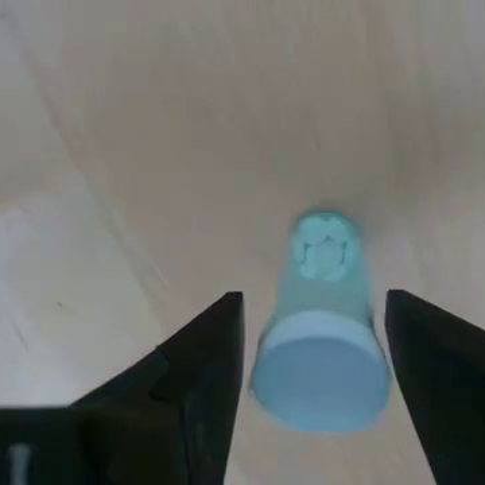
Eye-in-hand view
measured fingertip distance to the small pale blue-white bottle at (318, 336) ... 0.027 metres
